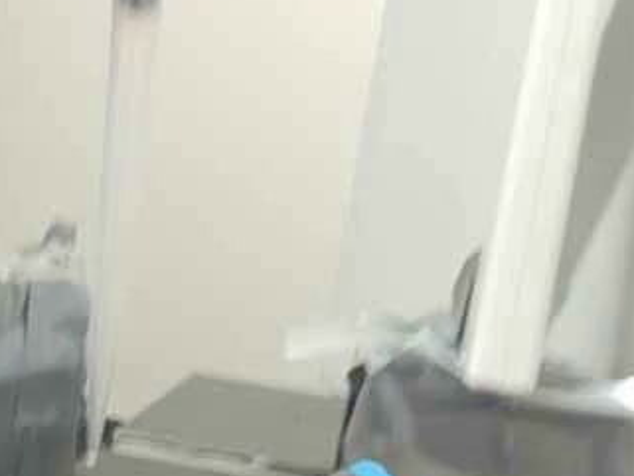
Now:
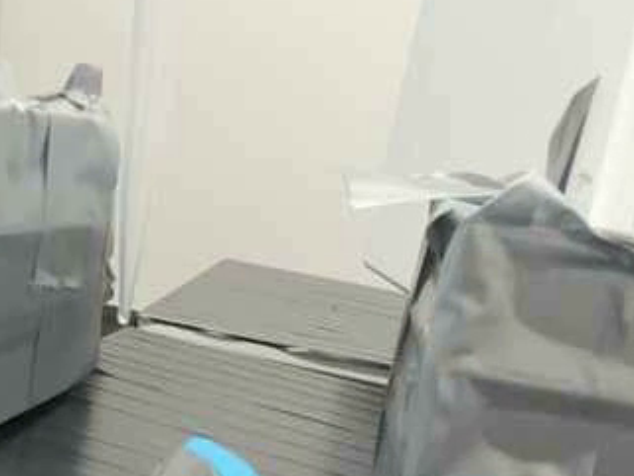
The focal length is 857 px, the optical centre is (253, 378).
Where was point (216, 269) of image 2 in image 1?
[185, 384]
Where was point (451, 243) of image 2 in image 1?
[362, 391]
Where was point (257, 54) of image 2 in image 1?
[224, 180]
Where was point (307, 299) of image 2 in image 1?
[270, 411]
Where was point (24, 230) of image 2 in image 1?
[7, 378]
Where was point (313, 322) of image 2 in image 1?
[274, 436]
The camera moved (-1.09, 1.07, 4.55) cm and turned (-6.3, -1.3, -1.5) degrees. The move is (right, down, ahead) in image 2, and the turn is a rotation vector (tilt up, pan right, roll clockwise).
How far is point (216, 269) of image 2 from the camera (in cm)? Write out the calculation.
Same point in image 1: (185, 384)
Lens distortion: small
Without the rotation = (185, 384) rotated by (6.3, 1.3, 1.5) degrees = (205, 288)
Shift in y = 288 - 269 = 19 px
Pixels from centre = 288 - 378 = -90 px
Depth = (focal length × move down - pixels from centre × move ahead) / shift = (857 × 1.07 - (-90) × 4.55) / 19 = (916.99 - (-409.5)) / 19 = 1326.49 / 19 = 69.8 cm
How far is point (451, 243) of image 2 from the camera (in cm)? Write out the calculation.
Same point in image 1: (362, 391)
Lens distortion: small
Without the rotation = (362, 391) rotated by (6.3, 1.3, 1.5) degrees = (383, 300)
Shift in x = 383 - 451 = -68 px
Pixels from centre = 383 - 253 = 130 px
Depth = (focal length × move right - pixels from centre × move ahead) / shift = (857 × (-1.09) - 130 × 4.55) / (-68) = (-934.13 - 591.5) / (-68) = -1525.63 / (-68) = 22.4 cm
